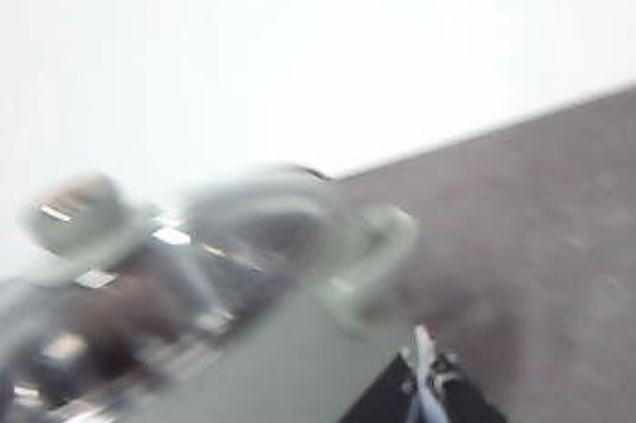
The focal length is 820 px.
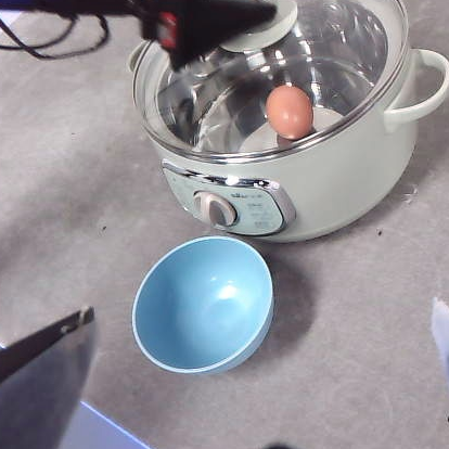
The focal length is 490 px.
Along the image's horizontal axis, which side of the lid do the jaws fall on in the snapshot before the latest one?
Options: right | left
right

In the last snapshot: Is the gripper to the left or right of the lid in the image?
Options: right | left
left

